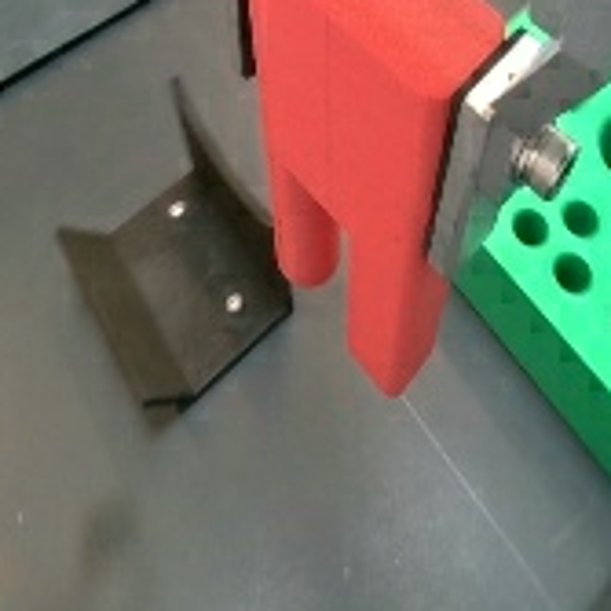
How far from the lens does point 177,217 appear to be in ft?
1.34

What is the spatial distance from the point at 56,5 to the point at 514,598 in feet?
1.59

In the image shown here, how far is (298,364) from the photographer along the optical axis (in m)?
0.37

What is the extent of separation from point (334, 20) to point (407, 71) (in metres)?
0.02

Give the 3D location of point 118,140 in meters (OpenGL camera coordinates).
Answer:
(-0.149, 0.099, -0.453)

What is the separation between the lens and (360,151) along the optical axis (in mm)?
127

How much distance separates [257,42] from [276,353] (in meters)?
0.24

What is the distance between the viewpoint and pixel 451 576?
0.32 meters

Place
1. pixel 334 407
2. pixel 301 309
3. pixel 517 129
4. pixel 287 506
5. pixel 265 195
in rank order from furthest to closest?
pixel 265 195
pixel 301 309
pixel 334 407
pixel 287 506
pixel 517 129

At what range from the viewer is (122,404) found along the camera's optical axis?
1.197 ft

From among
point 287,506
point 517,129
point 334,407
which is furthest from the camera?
point 334,407

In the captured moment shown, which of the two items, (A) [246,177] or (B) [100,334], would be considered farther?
(A) [246,177]

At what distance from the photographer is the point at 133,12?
516 millimetres

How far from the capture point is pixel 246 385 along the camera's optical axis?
14.37 inches

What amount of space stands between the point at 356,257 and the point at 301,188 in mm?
25

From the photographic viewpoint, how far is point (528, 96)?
0.313ft

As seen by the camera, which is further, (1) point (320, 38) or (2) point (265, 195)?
(2) point (265, 195)

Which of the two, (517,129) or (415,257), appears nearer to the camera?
(517,129)

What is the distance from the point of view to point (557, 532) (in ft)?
1.05

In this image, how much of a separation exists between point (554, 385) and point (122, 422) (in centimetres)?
26.1

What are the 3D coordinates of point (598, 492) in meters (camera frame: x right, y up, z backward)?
(0.166, -0.079, -0.327)

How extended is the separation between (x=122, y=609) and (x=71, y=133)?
282 millimetres

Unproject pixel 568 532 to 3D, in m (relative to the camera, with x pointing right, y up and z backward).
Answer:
(0.145, -0.094, -0.320)
